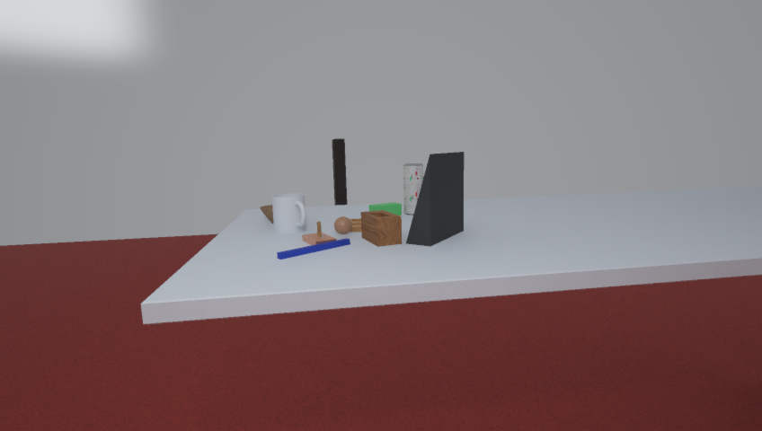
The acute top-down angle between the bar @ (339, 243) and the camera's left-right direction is 42 degrees.
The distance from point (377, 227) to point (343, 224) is 0.126 meters.
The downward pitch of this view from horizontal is 9 degrees.
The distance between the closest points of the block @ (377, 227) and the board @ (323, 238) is 0.063 meters.
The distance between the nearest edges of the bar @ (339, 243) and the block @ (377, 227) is 0.040 meters.
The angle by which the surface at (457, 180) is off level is 90 degrees.
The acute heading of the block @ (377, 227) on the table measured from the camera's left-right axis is 68 degrees.
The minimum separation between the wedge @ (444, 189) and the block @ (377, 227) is 0.007 meters.
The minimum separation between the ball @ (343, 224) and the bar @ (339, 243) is 0.071 meters.
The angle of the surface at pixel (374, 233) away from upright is 0 degrees.
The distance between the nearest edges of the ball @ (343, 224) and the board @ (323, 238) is 0.033 meters.
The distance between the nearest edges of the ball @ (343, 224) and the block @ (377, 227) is 0.036 meters.
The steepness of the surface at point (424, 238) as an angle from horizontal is 90 degrees.
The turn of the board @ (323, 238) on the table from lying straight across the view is 61 degrees.
